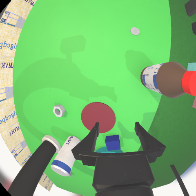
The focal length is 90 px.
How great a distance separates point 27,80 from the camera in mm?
252

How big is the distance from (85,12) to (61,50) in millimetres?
134

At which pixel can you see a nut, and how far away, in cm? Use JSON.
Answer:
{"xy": [57, 112], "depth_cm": 24.9}

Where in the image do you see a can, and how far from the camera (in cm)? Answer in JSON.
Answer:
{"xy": [65, 157], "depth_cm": 18.0}

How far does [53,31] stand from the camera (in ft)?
0.636

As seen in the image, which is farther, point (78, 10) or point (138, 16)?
point (78, 10)

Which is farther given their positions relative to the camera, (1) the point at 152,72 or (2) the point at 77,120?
(2) the point at 77,120

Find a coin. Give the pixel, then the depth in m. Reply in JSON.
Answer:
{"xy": [134, 31], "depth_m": 0.159}

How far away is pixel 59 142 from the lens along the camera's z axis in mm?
296

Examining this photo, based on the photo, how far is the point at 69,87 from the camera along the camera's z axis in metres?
0.228

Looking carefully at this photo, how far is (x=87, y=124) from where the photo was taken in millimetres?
244

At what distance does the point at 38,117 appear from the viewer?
0.284m

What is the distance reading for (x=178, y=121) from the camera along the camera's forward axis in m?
1.027

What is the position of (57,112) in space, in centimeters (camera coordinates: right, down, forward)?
(-12.7, 4.5, 24.4)

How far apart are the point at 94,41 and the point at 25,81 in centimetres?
29.5

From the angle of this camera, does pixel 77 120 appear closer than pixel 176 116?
Yes

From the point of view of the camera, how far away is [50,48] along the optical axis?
0.686ft

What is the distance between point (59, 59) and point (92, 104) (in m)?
0.159

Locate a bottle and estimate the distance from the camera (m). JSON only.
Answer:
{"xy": [171, 79], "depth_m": 0.080}

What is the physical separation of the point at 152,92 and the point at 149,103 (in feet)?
0.106

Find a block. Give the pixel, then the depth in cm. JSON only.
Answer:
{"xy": [112, 142], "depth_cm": 22.0}

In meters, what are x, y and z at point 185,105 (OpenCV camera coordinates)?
(1.481, 0.127, 0.936)

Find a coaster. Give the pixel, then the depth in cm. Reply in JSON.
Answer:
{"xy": [99, 115], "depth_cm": 23.0}
